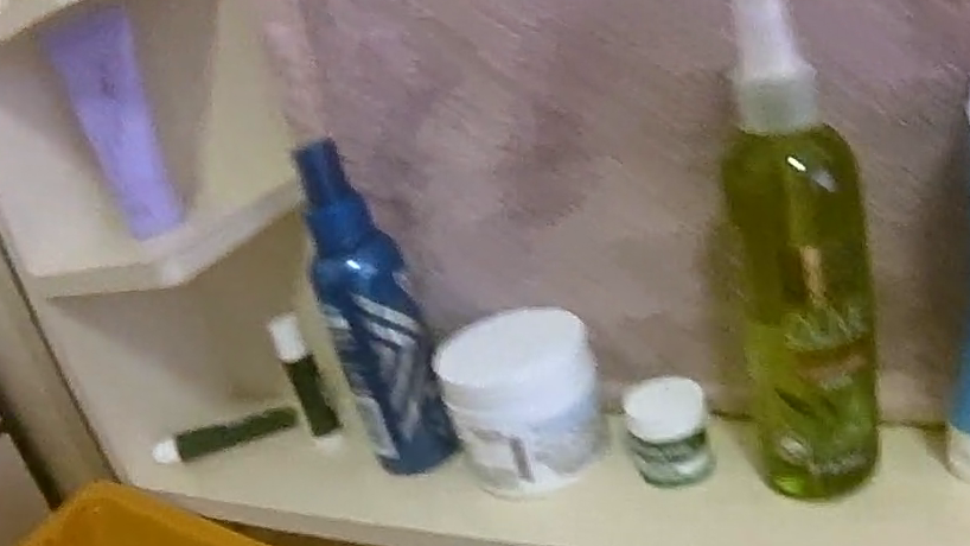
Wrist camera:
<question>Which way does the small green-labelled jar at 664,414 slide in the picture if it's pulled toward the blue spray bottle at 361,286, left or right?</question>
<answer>left</answer>
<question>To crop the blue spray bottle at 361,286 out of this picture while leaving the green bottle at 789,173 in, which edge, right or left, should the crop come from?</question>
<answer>left</answer>
